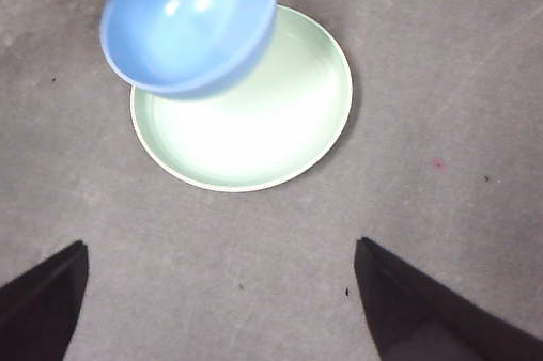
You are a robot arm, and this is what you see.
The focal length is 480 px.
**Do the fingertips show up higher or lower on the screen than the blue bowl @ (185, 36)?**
The fingertips are lower in the image.

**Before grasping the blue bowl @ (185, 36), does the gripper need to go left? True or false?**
True.

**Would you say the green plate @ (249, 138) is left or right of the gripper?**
Right, I think.

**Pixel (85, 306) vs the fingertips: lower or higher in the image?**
In the image, pixel (85, 306) appears lower than the fingertips.

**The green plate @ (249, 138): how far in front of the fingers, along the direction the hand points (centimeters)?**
About 30.0 centimeters along the axis.

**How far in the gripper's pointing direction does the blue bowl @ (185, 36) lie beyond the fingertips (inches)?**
12.5 inches in the pointing direction.

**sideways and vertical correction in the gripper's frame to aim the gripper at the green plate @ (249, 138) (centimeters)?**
Move the gripper 2.5 centimeters to the right and 8.4 centimeters down.

